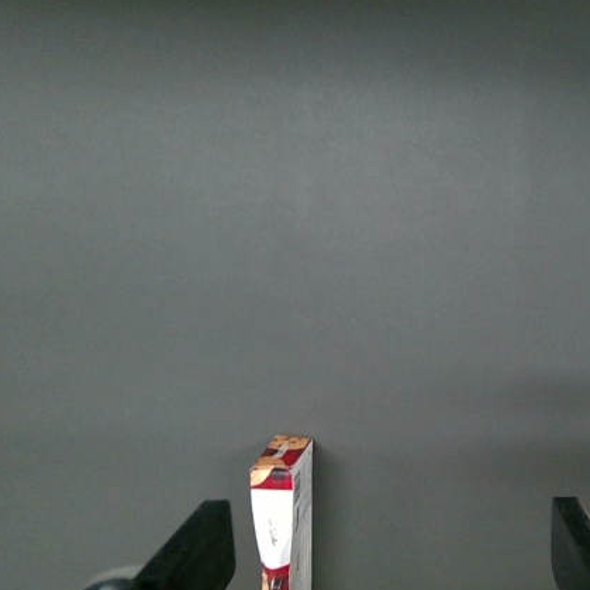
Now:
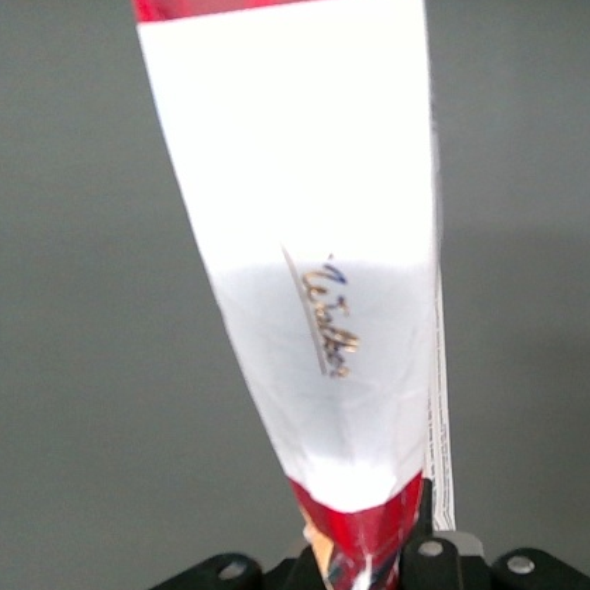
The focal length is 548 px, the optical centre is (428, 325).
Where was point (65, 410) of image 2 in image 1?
[118, 459]
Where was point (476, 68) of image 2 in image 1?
[494, 154]
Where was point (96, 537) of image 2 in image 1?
hidden
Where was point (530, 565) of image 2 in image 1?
on the gripper
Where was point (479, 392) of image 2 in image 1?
[500, 440]
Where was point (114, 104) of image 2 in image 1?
[175, 187]
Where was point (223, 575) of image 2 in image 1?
on the gripper
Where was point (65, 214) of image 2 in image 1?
[127, 282]
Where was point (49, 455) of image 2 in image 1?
[101, 502]
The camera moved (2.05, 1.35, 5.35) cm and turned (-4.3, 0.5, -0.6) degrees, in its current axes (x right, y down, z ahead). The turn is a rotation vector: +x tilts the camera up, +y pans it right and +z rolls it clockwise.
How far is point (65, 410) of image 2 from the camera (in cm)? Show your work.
Same point in image 1: (118, 459)
Lens distortion: small
Corrected for the turn = (118, 459) rotated by (4.3, -0.5, 0.6) degrees = (115, 413)
Parallax in x = 115 - 65 = 50 px
Pixels from centre = 115 - 428 = -313 px
Depth = (focal length * move right - pixels from centre * move ahead) / parallax = (548 * 2.05 - (-313) * 5.35) / 50 = (1123.4 - (-1674.55)) / 50 = 2797.95 / 50 = 56.0 cm
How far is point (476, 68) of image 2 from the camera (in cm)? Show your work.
Same point in image 1: (494, 154)
Lens distortion: small
Corrected for the turn = (494, 154) rotated by (4.3, -0.5, 0.6) degrees = (493, 109)
Parallax in y = 109 - 68 = 41 px
Pixels from centre = 109 - 325 = -216 px
Depth = (focal length * move down - pixels from centre * move ahead) / parallax = (548 * 1.35 - (-216) * 5.35) / 41 = (739.8 - (-1155.6)) / 41 = 1895.4 / 41 = 46.2 cm
